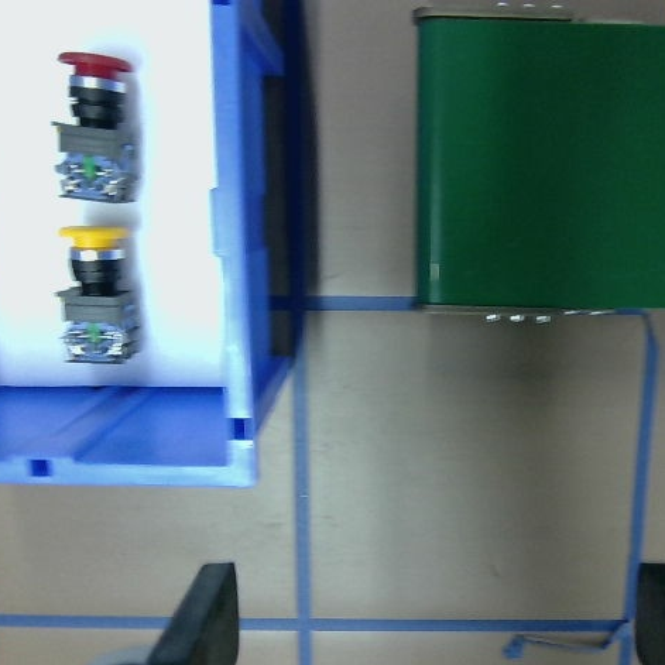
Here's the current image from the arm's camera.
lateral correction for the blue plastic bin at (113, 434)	Left 165 mm
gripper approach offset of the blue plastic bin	197 mm
